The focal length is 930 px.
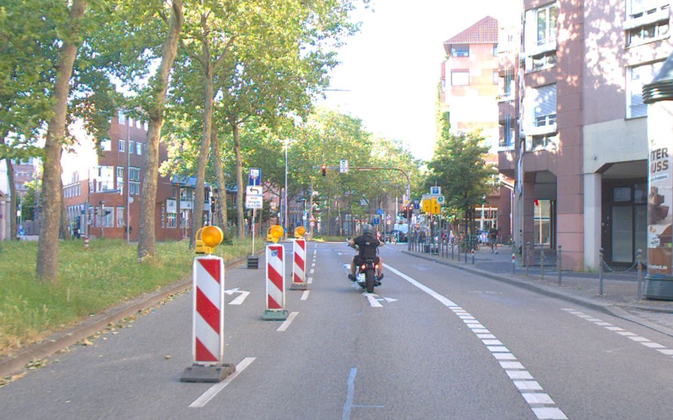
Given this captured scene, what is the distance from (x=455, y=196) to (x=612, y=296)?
39.9 meters

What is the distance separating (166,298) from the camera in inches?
773

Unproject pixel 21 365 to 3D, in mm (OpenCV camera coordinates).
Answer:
(-3286, 1558, 10084)

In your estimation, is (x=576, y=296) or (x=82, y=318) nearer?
(x=82, y=318)

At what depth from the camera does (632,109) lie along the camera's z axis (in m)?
28.7

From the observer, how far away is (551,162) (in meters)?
32.1

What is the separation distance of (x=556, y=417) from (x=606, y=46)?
2391 cm

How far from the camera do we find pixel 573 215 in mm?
30907

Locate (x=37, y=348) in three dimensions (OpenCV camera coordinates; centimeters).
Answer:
(-336, 150, 1087)

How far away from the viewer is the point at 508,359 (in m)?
11.1

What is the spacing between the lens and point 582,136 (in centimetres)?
3055

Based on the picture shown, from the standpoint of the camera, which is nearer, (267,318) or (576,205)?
(267,318)

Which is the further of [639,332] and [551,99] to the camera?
[551,99]

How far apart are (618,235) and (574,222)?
309 centimetres

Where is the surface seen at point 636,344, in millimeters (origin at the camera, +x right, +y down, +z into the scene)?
(4206, 1803, 12776)

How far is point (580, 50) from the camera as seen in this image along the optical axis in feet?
101

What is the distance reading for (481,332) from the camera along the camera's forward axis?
46.3 feet

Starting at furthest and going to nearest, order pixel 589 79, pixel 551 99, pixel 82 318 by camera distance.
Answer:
pixel 551 99, pixel 589 79, pixel 82 318

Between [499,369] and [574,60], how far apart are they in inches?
887

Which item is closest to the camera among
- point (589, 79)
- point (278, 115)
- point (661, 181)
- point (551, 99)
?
point (661, 181)

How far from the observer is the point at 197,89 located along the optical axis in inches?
1782

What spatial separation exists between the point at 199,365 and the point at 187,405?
2.21 meters

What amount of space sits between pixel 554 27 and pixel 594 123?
458cm
